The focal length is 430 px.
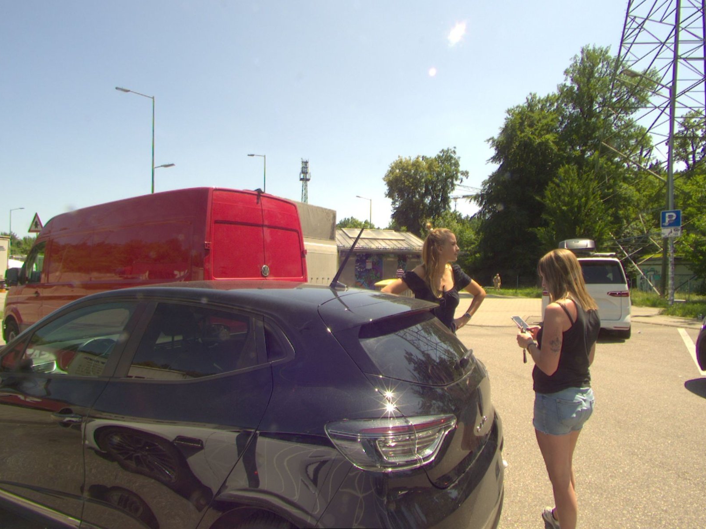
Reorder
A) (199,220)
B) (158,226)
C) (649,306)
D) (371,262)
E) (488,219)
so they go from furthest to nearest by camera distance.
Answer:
(488,219) → (371,262) → (649,306) → (158,226) → (199,220)

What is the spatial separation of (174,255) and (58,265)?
10.5ft

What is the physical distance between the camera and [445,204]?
66.1 meters

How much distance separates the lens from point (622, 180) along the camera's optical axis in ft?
166

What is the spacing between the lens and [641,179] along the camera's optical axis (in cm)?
5305

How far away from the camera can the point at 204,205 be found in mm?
4925

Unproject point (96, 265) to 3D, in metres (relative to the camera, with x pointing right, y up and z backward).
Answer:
(-3.71, -0.02, -6.13)

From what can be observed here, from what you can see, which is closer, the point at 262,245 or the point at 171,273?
the point at 171,273

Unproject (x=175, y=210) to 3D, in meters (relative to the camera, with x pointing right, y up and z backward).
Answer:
(-2.16, 0.63, -5.19)

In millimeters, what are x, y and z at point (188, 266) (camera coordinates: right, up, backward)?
(-1913, -19, -4957)

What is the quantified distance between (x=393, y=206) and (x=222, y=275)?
6497 cm

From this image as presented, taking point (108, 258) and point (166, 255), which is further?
point (108, 258)

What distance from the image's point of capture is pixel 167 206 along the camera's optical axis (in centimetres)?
530

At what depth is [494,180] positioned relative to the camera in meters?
53.5

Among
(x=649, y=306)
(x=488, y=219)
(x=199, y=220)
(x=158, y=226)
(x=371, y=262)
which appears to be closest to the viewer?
(x=199, y=220)

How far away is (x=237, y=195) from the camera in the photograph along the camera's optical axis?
5257mm

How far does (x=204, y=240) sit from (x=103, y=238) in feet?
7.51

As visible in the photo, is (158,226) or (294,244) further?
(294,244)

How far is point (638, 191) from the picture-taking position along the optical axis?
200 feet

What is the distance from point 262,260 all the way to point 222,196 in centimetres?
91

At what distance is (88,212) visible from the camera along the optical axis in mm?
6481

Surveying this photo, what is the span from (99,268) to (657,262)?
42.8 m

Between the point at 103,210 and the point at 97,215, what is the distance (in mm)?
242
